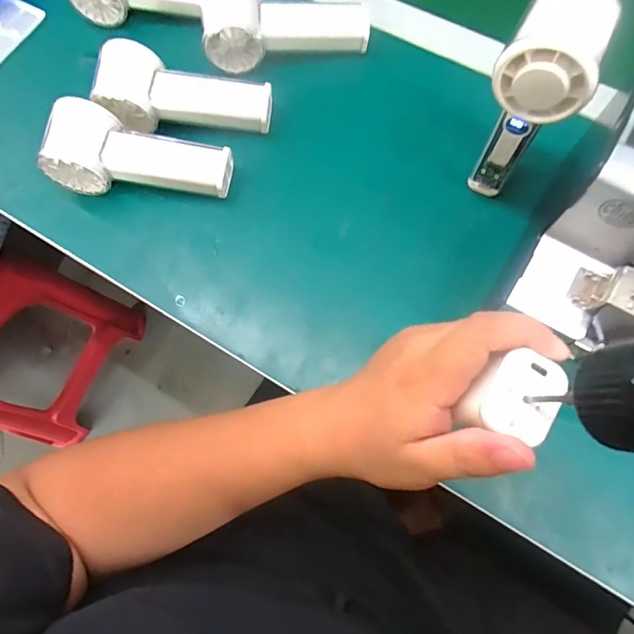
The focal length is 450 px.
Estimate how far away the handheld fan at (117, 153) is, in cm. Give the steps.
Edge pixels: (44, 133), (227, 196)
Physical size ~ 16.7 cm
Size in the image = sqrt((227 - 44)**2 + (196 - 133)**2) = 194 px
Distance from the camera = focal length * physical size / size in the image = 450 * 16.7 / 194 = 38.7 cm
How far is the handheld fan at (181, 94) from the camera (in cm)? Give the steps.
Edge pixels: (95, 73), (269, 128)
Physical size ~ 16.3 cm
Size in the image = sqrt((269 - 95)**2 + (128 - 73)**2) = 182 px
Distance from the camera = focal length * physical size / size in the image = 450 * 16.3 / 182 = 40.3 cm
